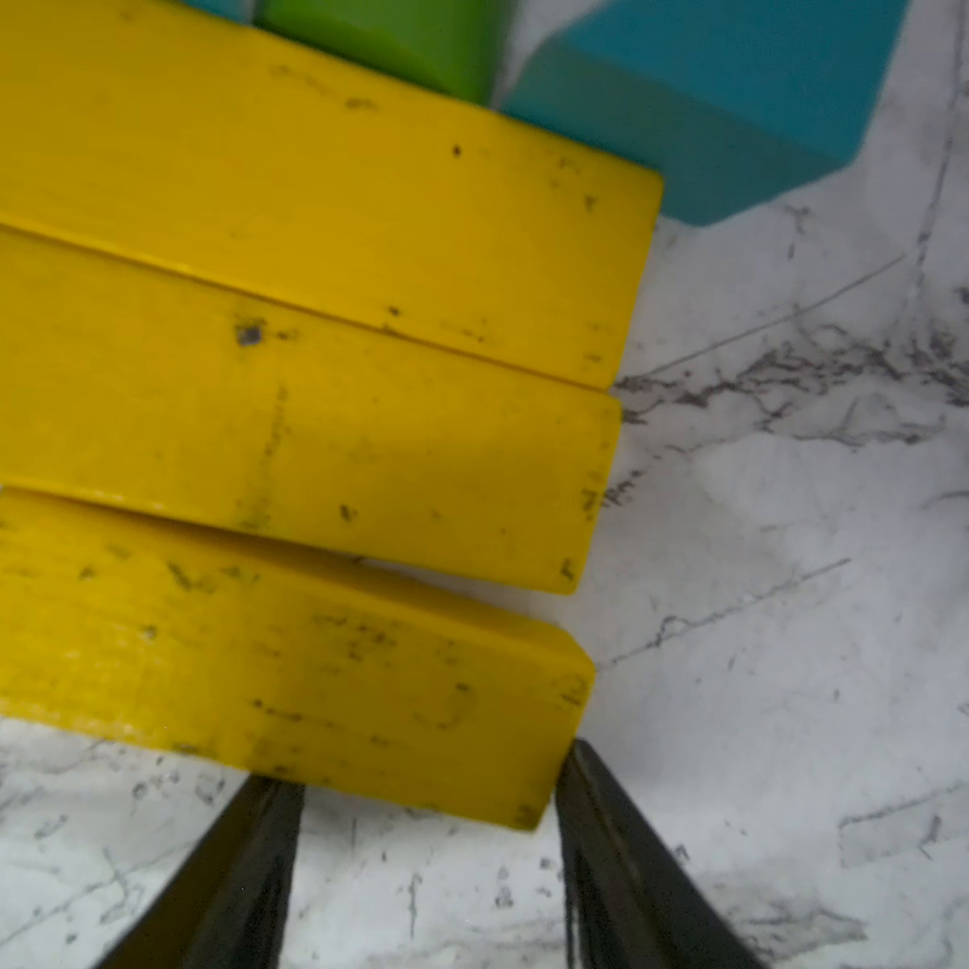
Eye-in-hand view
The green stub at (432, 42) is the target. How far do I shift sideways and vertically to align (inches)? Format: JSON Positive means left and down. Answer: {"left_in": 0.0, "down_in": -4.0}
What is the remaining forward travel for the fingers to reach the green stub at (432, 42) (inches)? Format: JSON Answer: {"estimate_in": 0.8}
